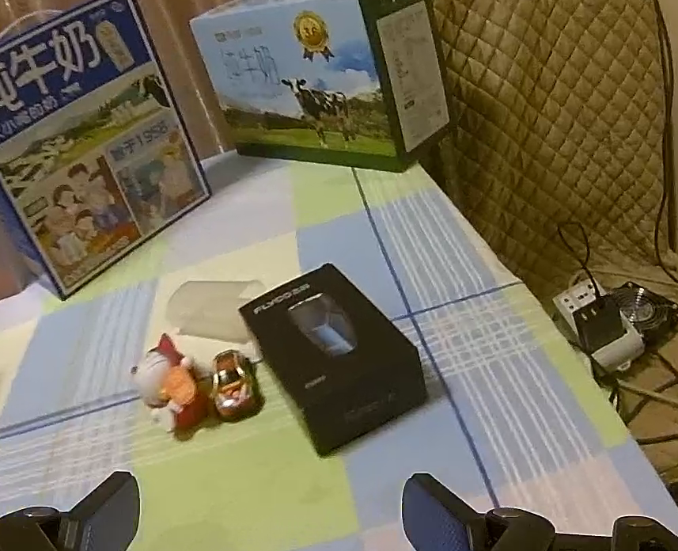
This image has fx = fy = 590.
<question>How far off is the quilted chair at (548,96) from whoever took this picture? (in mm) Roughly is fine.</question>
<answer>about 787 millimeters</answer>
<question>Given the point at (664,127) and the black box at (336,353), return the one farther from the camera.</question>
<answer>the point at (664,127)</answer>
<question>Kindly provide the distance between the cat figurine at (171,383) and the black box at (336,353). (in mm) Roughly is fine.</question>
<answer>about 121 millimeters</answer>
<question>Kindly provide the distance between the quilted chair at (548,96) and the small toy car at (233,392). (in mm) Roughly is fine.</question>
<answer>about 640 millimeters</answer>
